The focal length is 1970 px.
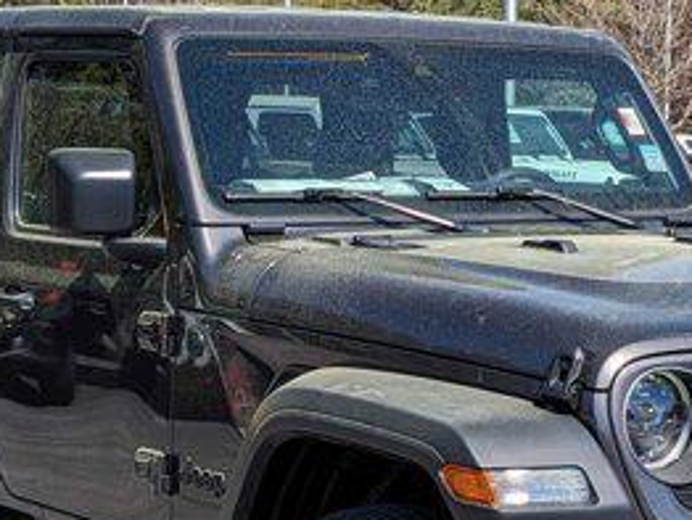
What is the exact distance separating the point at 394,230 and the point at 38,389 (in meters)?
1.15

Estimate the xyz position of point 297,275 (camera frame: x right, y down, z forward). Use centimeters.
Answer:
(-11, 4, 458)

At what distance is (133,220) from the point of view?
4965mm

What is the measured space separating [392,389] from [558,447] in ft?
1.43

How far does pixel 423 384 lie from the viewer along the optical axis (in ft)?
13.3

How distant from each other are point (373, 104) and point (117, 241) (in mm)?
781

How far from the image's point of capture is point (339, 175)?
5125 mm

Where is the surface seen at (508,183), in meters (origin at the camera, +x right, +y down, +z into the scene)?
(0.43, -0.20, 5.27)

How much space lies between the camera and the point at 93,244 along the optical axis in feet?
17.1

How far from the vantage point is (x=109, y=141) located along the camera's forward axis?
529 cm

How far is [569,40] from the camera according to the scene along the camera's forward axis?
5.82 meters

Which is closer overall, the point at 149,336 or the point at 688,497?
the point at 688,497

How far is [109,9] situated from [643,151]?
1.57m

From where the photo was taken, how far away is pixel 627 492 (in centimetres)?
373

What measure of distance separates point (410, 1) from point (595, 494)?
63.5 meters

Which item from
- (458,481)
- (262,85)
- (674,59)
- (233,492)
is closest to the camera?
(458,481)

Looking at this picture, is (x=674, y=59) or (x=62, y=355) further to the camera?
(x=674, y=59)

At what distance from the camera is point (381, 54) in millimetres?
5378

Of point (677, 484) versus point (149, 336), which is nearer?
point (677, 484)

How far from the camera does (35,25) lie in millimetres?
5688

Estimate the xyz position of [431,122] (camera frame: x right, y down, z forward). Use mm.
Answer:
(232, -369, 5328)

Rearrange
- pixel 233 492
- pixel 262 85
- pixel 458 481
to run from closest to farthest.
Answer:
1. pixel 458 481
2. pixel 233 492
3. pixel 262 85

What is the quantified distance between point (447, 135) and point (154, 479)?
1225 mm
